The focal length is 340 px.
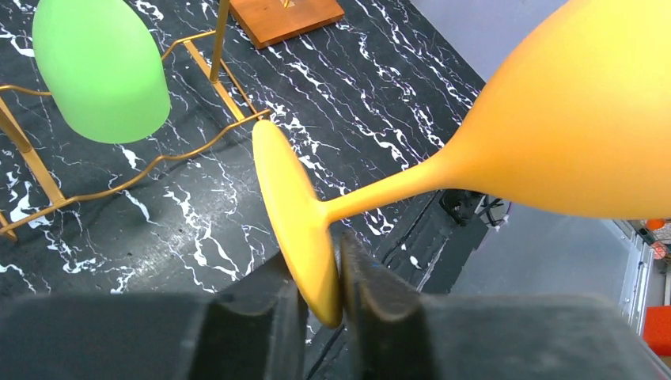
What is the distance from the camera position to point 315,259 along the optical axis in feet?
0.331

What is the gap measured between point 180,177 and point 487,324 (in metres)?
0.487

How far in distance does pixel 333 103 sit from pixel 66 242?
0.443 meters

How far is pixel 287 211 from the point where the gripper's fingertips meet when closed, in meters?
0.052

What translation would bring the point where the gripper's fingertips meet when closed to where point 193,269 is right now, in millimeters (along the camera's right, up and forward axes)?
(-171, -80, 287)

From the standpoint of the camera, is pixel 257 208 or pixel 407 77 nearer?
pixel 257 208

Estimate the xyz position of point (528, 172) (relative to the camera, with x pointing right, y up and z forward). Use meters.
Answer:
(0.059, 0.006, 0.101)

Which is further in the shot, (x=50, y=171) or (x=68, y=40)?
(x=50, y=171)

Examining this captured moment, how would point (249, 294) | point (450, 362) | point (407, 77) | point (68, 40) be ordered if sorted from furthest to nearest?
1. point (407, 77)
2. point (68, 40)
3. point (249, 294)
4. point (450, 362)

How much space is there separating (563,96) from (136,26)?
25.1 centimetres

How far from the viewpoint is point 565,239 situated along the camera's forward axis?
0.770m

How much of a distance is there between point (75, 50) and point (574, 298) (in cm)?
27.2

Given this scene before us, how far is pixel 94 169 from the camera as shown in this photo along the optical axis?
425 mm

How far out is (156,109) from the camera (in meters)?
0.270

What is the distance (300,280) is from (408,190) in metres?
0.053

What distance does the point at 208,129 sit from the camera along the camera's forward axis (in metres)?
0.505

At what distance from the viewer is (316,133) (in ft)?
1.909

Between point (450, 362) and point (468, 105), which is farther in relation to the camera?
point (468, 105)

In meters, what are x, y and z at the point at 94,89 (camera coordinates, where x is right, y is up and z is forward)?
(-0.157, 0.070, 0.227)

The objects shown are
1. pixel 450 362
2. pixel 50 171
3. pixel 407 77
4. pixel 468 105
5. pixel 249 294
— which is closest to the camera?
pixel 450 362

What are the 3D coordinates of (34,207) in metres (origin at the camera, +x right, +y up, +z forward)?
(-0.339, -0.016, 0.388)

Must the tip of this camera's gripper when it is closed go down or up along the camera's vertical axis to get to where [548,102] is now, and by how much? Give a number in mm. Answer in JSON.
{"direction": "up", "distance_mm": 43}

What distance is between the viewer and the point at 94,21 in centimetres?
20.6

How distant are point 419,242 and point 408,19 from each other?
52.7cm

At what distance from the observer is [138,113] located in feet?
0.846

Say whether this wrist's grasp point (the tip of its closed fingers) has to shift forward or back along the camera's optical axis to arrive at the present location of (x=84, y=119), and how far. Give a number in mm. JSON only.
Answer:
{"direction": "forward", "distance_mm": 101}

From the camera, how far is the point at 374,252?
556 mm
